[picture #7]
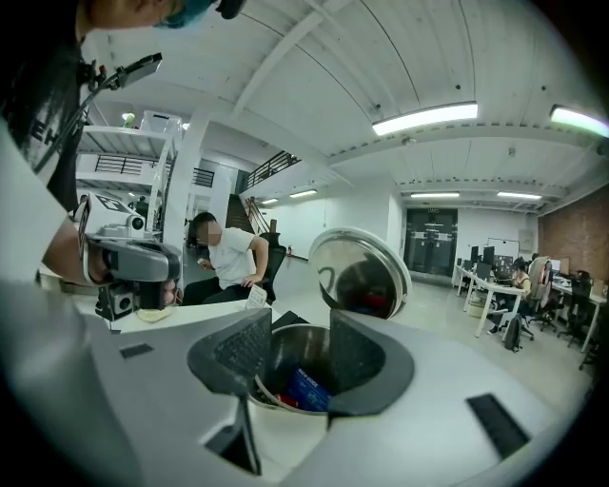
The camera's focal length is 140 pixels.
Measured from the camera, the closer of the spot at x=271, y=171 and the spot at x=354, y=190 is the spot at x=354, y=190.
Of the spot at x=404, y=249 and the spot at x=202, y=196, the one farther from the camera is the spot at x=202, y=196.
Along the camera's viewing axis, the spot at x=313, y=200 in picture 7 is 488 centimetres out.
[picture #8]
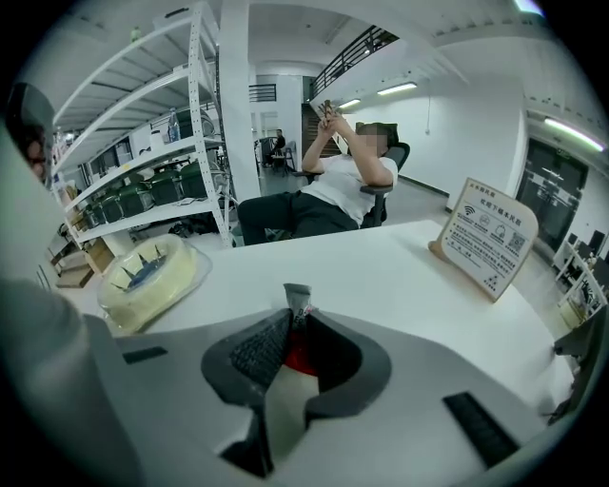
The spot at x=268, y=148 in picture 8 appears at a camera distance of 447 centimetres.
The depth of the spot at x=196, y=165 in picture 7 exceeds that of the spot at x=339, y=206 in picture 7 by 184 centimetres.
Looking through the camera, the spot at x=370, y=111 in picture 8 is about 347 centimetres away.
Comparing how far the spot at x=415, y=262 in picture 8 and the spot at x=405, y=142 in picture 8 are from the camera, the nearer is the spot at x=415, y=262 in picture 8.
